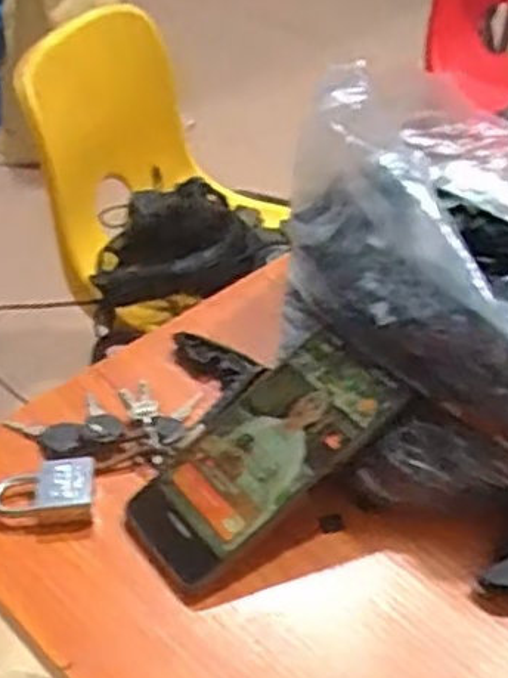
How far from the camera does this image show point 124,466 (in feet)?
1.751

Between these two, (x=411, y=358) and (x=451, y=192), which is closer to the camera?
(x=411, y=358)

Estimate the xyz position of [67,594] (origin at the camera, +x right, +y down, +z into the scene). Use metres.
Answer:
(-0.105, 0.143, 0.473)

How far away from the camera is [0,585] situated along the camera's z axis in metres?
0.479

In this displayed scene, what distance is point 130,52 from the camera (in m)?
1.170

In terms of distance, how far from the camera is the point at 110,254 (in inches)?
46.47

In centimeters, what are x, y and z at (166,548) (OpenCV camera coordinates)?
(-4.9, 11.8, 47.7)

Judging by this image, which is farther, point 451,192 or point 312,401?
point 451,192

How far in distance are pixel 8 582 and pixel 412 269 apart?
0.955ft

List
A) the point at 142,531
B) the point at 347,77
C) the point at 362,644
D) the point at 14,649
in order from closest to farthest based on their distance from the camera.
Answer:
the point at 362,644 < the point at 142,531 < the point at 347,77 < the point at 14,649

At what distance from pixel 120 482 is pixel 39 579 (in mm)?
79

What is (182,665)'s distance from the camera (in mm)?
429

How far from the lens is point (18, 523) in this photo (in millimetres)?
502

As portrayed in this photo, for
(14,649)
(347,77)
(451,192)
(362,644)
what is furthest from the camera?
(14,649)

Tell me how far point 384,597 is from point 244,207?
938 millimetres

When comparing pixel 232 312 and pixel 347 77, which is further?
pixel 232 312

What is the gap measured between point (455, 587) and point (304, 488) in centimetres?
9.8

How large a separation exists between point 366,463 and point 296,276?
0.139m

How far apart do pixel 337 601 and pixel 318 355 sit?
14.4 centimetres

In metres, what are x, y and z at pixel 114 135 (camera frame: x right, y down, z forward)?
(-0.189, -0.272, 1.231)

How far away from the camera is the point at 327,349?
1.687 ft

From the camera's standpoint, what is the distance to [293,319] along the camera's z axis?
560mm

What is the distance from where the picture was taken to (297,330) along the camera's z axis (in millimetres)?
546
